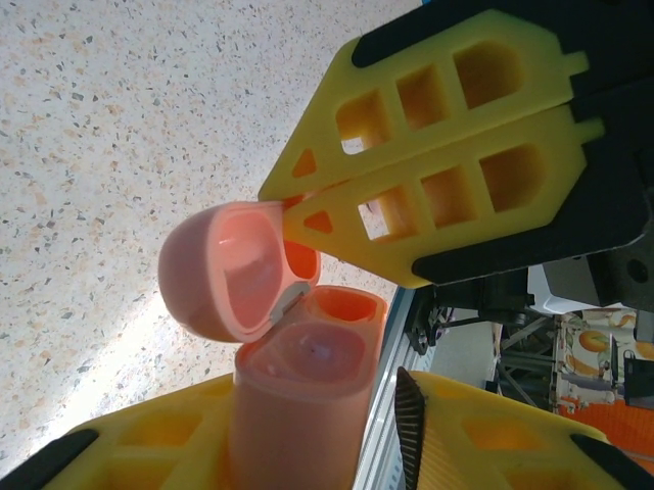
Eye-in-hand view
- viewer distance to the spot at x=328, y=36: 34.6 cm.
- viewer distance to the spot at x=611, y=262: 10.5 cm.
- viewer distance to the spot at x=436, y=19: 7.1 cm.
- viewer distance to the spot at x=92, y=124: 18.3 cm.
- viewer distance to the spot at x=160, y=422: 6.9 cm.
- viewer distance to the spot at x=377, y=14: 42.6 cm.
